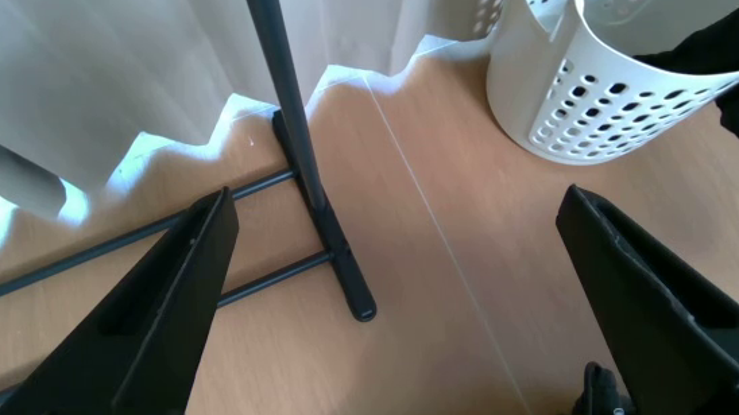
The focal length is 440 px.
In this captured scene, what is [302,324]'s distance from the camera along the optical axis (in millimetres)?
719

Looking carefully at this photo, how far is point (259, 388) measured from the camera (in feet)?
2.247

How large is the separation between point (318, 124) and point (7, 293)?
1.966 feet

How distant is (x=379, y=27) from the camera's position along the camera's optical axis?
72.5cm

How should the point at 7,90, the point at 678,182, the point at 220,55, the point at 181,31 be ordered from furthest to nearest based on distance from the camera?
1. the point at 678,182
2. the point at 220,55
3. the point at 181,31
4. the point at 7,90

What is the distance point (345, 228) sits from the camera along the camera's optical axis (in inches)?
30.43

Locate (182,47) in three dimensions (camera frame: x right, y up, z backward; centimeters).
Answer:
(-26.4, 22.6, -62.6)

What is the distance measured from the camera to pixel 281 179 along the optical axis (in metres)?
0.786

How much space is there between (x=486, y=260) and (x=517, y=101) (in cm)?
26.9

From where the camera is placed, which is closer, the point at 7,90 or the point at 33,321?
the point at 7,90

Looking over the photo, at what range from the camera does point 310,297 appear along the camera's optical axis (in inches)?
28.85

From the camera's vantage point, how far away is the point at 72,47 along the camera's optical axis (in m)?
0.543

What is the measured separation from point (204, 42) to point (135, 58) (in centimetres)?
13.1

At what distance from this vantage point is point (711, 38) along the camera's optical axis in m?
0.579

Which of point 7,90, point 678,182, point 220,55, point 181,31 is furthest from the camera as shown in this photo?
point 678,182

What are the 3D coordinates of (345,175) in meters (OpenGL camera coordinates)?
(-0.043, 0.057, -0.806)

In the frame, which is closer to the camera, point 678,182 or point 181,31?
point 181,31

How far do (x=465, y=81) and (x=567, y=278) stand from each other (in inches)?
16.48

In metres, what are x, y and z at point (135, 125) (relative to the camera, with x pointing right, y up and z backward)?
(-0.397, 0.139, -0.749)

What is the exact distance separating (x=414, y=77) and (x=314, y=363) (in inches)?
22.25

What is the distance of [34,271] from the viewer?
729 millimetres

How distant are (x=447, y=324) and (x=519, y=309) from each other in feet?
0.412

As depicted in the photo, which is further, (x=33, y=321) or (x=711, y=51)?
(x=33, y=321)
